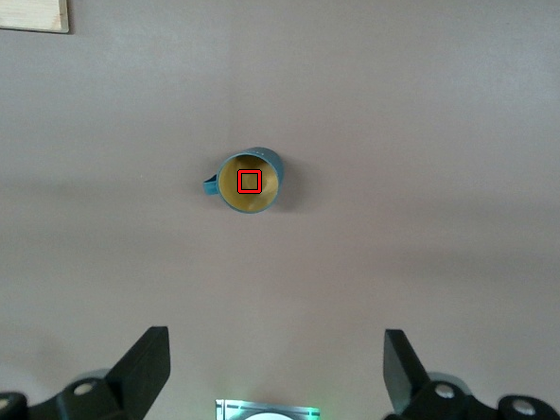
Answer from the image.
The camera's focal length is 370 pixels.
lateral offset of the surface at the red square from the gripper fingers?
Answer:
Left: 0.071 m
